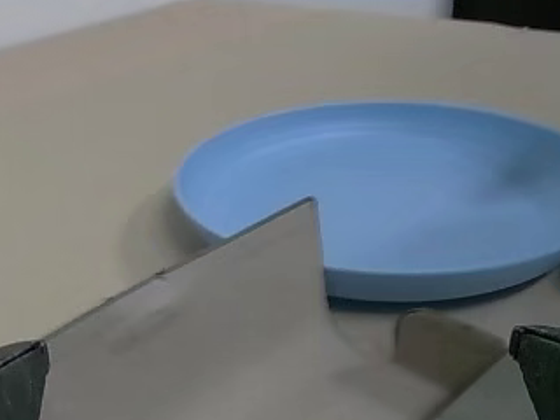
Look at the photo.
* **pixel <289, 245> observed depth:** 219 mm
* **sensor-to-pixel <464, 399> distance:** 176 mm
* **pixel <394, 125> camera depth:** 412 mm
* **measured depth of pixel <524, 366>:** 102 mm
